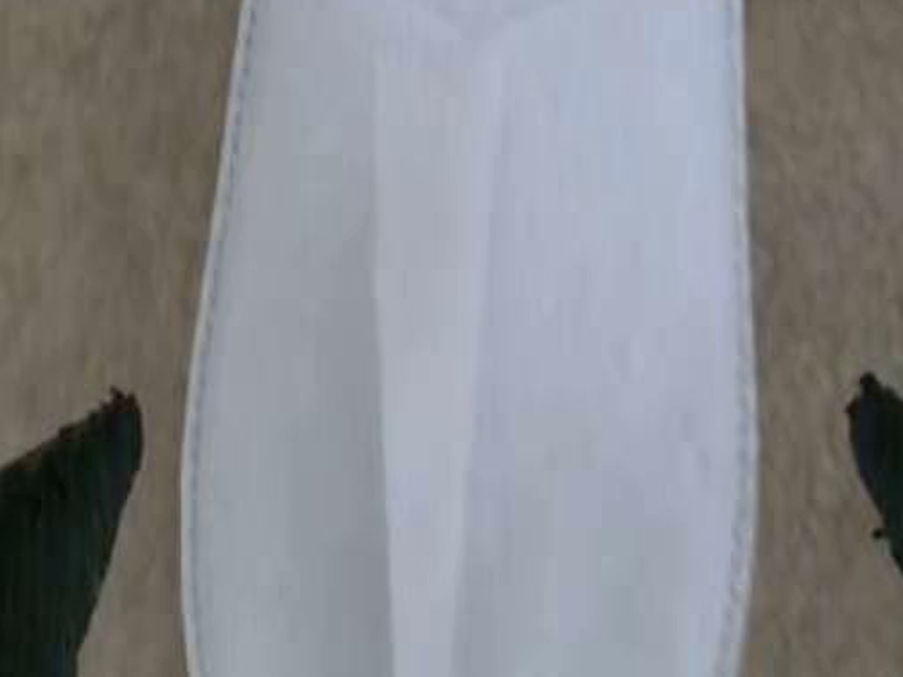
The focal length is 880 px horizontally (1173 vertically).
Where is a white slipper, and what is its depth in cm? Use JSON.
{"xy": [467, 439], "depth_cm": 17.2}
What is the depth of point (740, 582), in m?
0.169
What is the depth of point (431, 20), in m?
0.169
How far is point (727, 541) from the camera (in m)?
0.168
